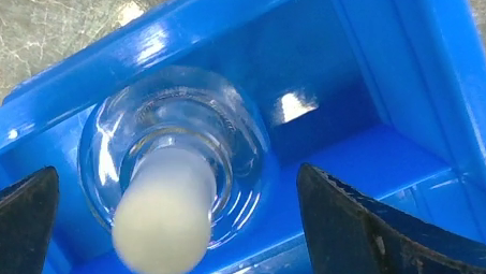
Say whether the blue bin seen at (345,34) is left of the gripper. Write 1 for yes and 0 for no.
0
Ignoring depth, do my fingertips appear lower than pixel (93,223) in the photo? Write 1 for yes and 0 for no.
0.
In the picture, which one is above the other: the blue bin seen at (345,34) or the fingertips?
The blue bin seen at (345,34).
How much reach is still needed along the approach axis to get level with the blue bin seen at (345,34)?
7.2 cm.
